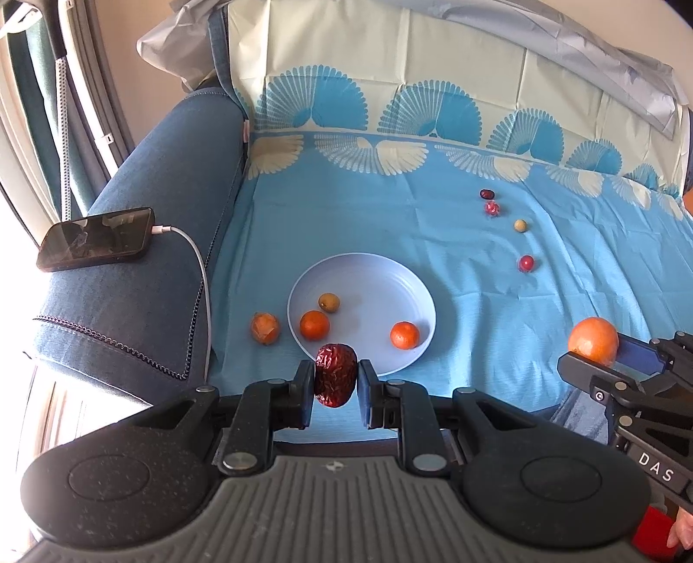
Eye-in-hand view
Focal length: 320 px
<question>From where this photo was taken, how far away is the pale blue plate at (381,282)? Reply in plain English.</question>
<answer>From the lens, the pale blue plate at (381,282) is about 47.1cm away.</answer>
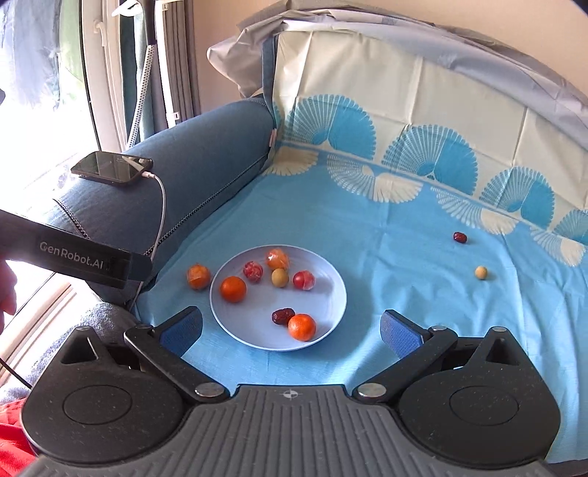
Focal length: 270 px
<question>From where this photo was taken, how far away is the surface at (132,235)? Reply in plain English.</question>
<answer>From the lens, the surface at (132,235) is about 36.7cm away.</answer>
